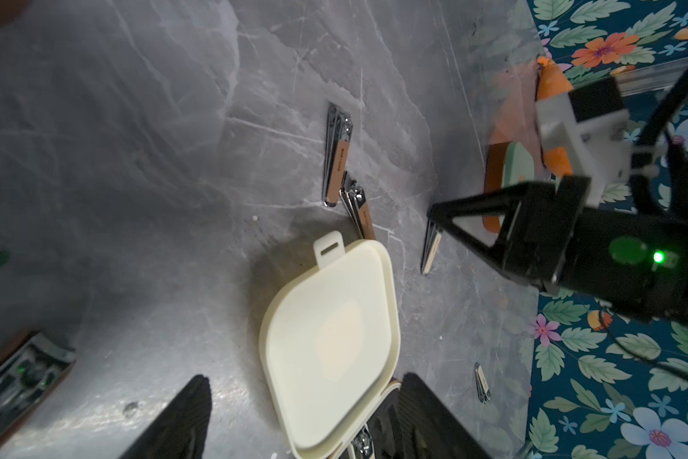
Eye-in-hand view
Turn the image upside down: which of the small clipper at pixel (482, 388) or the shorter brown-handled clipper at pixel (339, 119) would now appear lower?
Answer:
the shorter brown-handled clipper
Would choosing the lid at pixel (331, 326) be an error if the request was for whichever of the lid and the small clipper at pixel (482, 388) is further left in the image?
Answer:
no
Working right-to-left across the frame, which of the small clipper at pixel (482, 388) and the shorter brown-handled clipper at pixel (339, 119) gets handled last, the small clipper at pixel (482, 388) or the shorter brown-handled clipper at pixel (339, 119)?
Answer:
the shorter brown-handled clipper
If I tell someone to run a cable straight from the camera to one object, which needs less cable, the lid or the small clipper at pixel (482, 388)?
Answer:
the lid
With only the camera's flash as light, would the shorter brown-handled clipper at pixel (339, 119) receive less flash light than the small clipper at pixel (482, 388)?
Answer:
no
